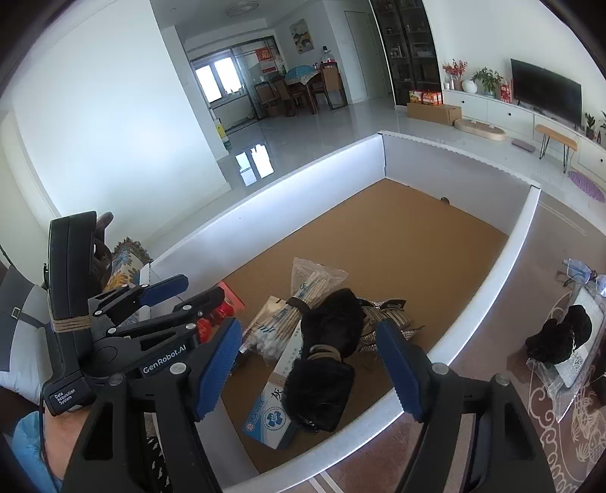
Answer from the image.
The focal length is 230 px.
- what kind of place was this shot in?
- A home, with a living area and a dining table in the background.
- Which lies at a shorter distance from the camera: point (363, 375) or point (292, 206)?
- point (363, 375)
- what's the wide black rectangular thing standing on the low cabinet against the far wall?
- a TV
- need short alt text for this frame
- Black grippers with blue fingertips near an open box of small items in a bright home.
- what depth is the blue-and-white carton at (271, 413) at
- 18.0 cm
